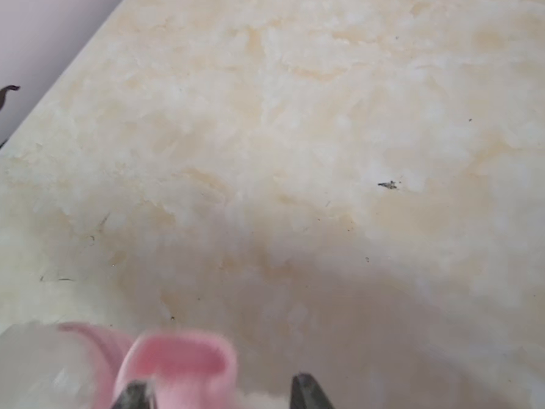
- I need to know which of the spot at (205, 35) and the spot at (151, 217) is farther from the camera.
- the spot at (205, 35)
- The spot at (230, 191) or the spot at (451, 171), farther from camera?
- the spot at (230, 191)
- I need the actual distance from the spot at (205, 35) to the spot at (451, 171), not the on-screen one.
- 33.8cm
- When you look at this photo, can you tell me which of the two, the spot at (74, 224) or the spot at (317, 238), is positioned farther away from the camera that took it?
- the spot at (74, 224)
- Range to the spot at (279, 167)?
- 38.1cm
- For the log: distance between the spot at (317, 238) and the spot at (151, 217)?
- 17.4cm
